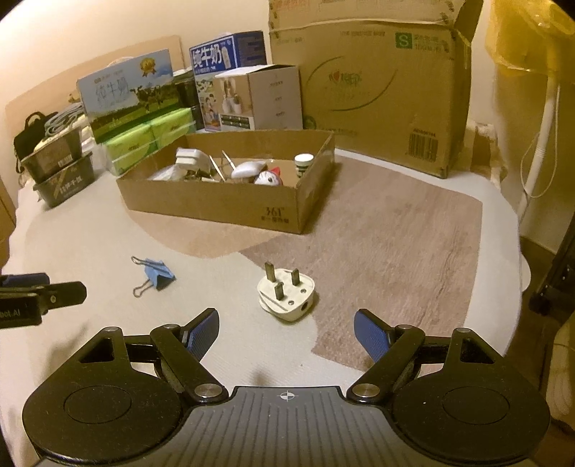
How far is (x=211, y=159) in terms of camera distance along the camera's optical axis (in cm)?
51.8

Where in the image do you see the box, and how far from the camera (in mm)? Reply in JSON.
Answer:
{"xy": [223, 201], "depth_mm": 342}

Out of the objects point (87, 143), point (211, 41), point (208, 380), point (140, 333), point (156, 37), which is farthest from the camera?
point (156, 37)

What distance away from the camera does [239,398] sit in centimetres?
5.5

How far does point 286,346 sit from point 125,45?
2060 mm

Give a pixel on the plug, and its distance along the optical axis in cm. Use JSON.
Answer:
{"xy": [288, 295], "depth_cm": 24.5}

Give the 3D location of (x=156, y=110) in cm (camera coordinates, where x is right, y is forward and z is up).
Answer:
(-37.7, 63.4, 39.7)

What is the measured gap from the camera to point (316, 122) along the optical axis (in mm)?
540

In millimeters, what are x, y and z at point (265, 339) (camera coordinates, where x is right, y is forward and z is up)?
(-20, 234, -82)

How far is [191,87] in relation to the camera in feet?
2.24

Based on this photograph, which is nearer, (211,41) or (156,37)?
(211,41)

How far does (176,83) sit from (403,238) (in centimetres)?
76.0

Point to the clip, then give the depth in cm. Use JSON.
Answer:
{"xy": [155, 277], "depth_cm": 28.1}

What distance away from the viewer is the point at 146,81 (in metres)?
0.56

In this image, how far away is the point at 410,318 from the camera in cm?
22.9

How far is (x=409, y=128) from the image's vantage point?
1.339 ft

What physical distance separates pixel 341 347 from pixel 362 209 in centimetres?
21.3

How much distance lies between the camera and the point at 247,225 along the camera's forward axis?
1.176 ft

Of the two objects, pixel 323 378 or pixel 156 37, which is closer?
pixel 323 378

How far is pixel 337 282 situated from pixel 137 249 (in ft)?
0.93
